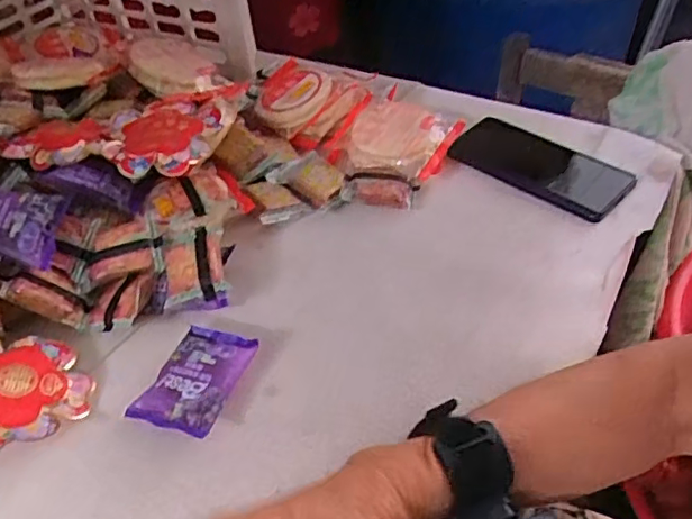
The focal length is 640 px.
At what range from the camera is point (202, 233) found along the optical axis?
0.507 meters

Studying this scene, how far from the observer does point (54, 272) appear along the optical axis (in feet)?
1.615

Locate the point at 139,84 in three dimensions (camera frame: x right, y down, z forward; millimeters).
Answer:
(-190, -161, 604)

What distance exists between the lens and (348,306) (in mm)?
492

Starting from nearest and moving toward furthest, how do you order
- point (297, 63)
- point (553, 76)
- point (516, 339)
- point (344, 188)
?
point (516, 339) < point (344, 188) < point (297, 63) < point (553, 76)

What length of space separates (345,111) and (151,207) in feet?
0.683

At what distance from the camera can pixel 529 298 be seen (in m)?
0.492

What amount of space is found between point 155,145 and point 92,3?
11.53 inches

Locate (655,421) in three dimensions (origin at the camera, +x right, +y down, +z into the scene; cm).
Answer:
(17.6, 9.2, 35.9)

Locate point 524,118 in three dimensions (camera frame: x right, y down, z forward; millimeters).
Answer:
(179, -141, 646)

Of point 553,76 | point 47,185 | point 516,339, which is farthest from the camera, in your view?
point 553,76

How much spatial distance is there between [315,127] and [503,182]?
18.6 centimetres

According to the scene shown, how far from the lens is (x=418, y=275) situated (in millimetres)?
513

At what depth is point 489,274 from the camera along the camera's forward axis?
51.2 cm

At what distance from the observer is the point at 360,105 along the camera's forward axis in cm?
62.9

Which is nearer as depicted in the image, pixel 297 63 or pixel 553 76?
pixel 297 63

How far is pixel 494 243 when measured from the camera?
0.533 metres

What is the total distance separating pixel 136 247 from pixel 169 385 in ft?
0.410

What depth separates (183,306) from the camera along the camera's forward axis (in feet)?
1.578

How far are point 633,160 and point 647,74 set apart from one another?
0.462 feet

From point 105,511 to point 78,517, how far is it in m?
0.016

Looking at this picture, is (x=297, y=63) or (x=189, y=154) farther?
(x=297, y=63)

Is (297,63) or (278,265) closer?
(278,265)
